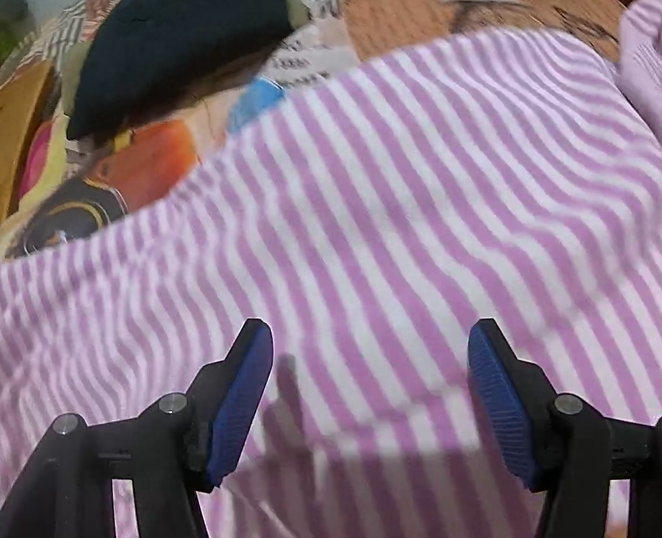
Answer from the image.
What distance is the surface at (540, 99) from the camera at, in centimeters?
16.7
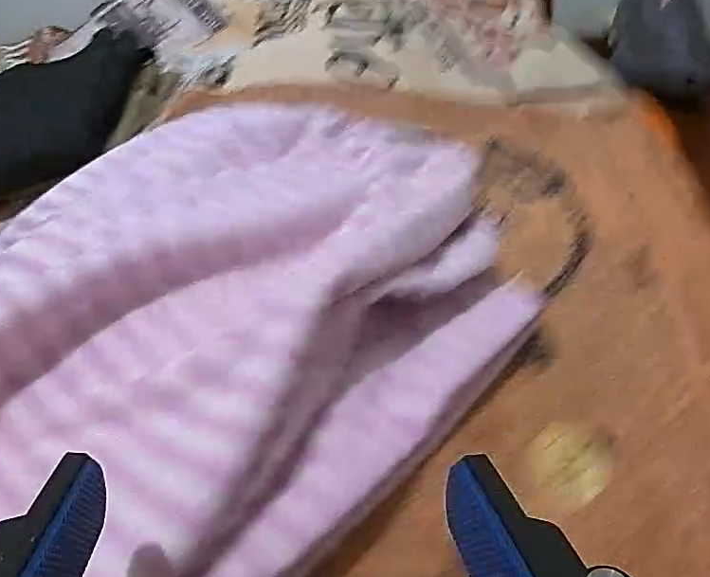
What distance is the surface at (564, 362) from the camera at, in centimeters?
27.3
